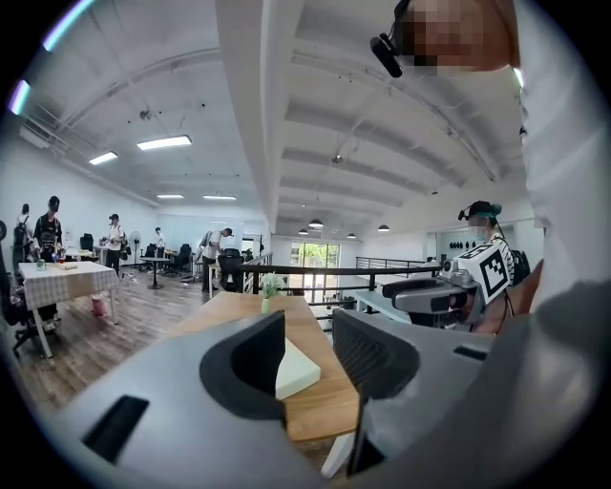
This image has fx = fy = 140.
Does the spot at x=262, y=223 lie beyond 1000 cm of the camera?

no

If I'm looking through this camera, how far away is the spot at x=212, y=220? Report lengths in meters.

Approximately 5.069 m.

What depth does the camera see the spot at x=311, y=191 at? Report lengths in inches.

Somewhere near 212.3 in.

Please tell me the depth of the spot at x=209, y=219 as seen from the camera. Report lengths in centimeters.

Approximately 503.6 cm.

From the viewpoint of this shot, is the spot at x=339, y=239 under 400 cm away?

no

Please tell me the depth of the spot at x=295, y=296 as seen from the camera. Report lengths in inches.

Close to 52.2 in.

